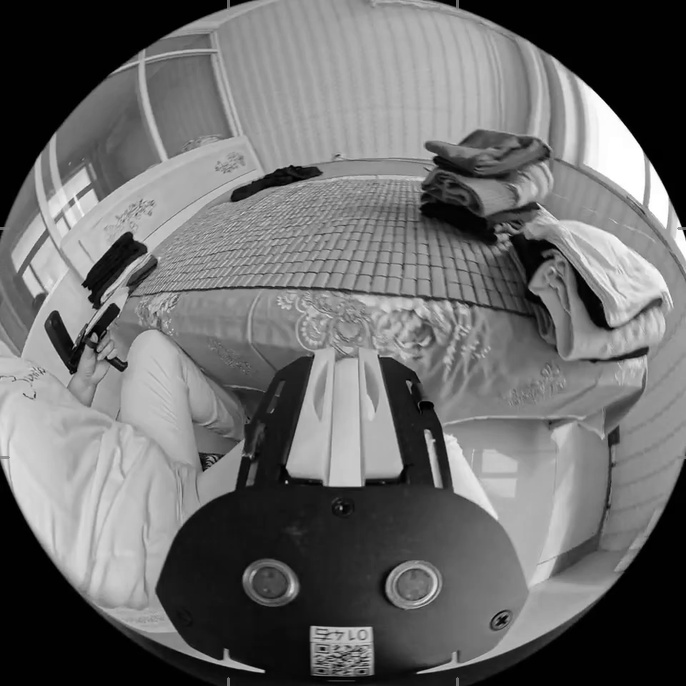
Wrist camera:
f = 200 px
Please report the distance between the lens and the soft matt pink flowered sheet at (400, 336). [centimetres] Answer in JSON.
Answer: {"result_cm": 26.4}
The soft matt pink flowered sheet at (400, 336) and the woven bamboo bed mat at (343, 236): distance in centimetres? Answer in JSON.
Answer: {"result_cm": 28.1}
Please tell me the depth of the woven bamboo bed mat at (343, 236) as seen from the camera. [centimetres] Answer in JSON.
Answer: {"result_cm": 40.2}
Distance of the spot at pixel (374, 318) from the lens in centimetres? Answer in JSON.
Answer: {"result_cm": 27.6}
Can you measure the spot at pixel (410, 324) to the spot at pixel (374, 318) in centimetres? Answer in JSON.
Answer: {"result_cm": 5.0}
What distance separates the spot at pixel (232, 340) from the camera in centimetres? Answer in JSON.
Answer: {"result_cm": 34.5}
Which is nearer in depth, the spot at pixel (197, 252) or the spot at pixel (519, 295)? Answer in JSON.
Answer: {"result": "spot at pixel (519, 295)"}
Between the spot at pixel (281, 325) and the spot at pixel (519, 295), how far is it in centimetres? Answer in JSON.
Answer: {"result_cm": 39.6}
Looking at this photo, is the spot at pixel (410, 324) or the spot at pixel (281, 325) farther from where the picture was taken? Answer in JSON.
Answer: {"result": "spot at pixel (281, 325)"}
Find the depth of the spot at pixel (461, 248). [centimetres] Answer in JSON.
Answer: {"result_cm": 33.1}
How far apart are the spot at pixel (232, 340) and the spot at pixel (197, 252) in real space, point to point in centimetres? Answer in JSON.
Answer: {"result_cm": 46.0}
